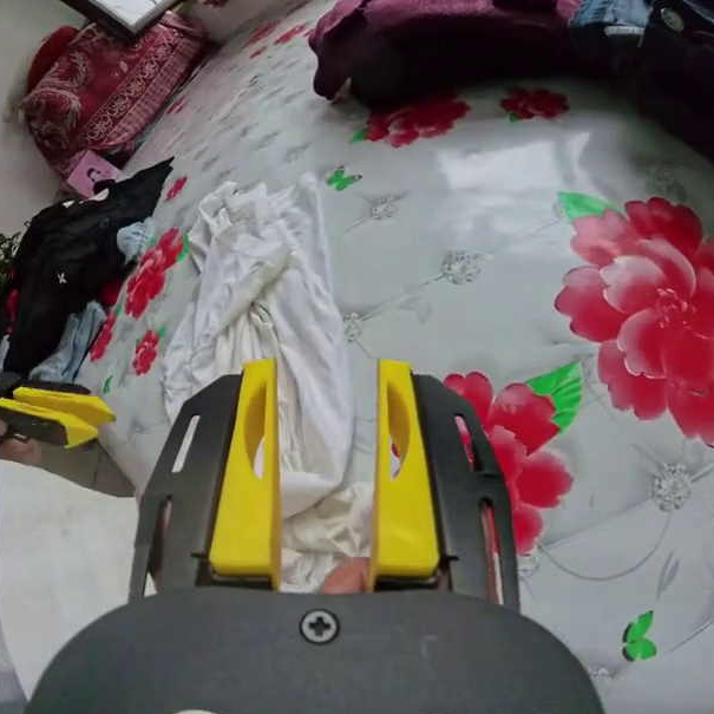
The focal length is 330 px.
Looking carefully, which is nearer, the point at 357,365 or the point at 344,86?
the point at 357,365

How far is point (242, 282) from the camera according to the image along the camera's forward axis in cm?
41.9

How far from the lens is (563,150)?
0.945 feet

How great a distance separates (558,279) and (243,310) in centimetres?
36.0

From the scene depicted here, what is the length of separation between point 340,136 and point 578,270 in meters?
0.37

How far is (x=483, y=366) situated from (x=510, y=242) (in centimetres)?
13.1

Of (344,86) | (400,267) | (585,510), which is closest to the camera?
(585,510)

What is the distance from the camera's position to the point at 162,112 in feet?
3.46

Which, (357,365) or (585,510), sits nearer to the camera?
(585,510)

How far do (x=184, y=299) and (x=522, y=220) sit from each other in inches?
18.13

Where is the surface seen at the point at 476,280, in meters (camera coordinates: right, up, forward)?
(0.115, 0.073, 0.307)

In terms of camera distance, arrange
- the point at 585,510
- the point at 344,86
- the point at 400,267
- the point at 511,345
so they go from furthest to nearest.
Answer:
the point at 344,86 > the point at 400,267 > the point at 511,345 > the point at 585,510

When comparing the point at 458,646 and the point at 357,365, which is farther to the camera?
the point at 357,365

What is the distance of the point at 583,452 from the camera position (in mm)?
214

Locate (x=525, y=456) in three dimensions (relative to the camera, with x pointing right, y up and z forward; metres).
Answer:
(0.129, -0.072, 0.230)

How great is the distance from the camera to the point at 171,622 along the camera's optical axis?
3.8 centimetres

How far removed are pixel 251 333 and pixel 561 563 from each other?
0.40 m

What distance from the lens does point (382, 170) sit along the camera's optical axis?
1.194 ft

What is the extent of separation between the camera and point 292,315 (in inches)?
15.04

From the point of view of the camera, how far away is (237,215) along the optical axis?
0.44 m

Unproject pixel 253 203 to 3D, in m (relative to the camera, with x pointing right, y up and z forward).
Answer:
(-0.142, 0.221, 0.430)

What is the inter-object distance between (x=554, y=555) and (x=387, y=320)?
0.825ft

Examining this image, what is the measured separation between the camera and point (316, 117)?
48.2cm
